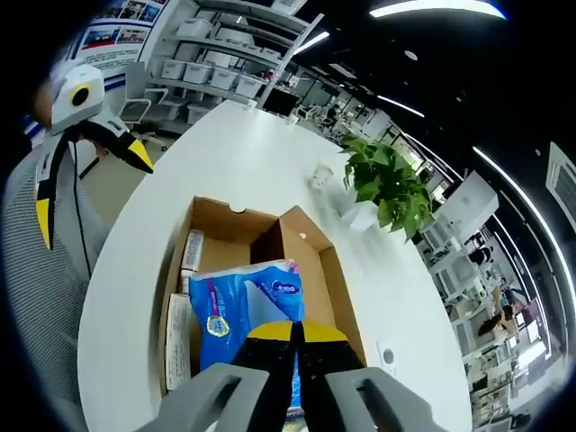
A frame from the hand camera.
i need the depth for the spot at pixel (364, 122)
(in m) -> 5.594 m
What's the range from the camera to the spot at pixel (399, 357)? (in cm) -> 34.9 cm
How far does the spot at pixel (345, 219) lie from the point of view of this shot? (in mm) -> 645 mm
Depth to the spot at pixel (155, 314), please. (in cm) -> 19.4 cm
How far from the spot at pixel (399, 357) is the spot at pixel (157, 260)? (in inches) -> 22.3 in
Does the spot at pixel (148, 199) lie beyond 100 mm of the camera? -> yep
